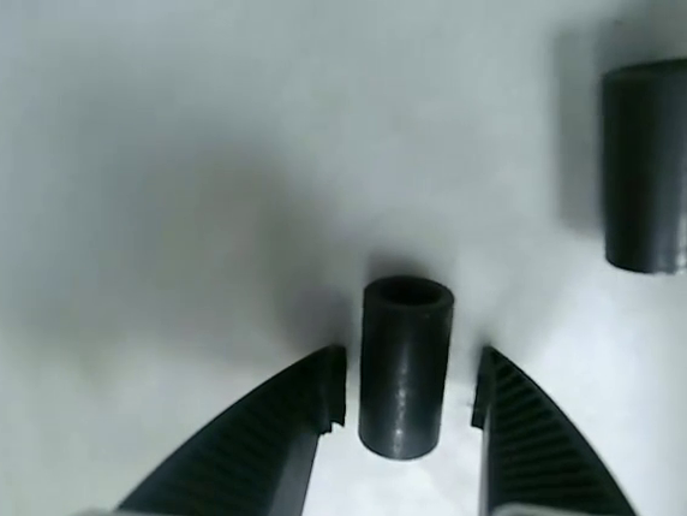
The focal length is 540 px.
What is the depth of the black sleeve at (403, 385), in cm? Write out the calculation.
Physical size ≈ 4.6 cm
Opposite edges: (400, 460), (409, 276)
Size in the image = sqrt((409 - 400)^2 + (460 - 276)^2) = 184 px
Depth = focal length * physical size / size in the image = 540 * 4.6 / 184 = 13.5 cm
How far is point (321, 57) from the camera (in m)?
0.121
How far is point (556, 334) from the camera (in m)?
0.147
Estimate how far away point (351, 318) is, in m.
0.149
